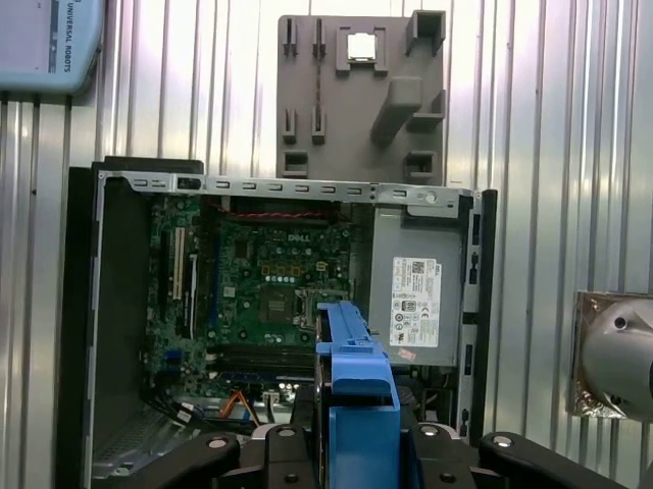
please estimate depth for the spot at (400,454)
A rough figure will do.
121 mm.
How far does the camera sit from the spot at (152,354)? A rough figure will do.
It's roughly 488 mm from the lens.
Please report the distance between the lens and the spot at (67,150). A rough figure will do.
Looks like 509 mm.
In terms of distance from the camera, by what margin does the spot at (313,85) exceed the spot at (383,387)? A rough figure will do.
380 mm farther.
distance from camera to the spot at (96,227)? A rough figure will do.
Roughly 339 mm.
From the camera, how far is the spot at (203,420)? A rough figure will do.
About 427 mm from the camera.
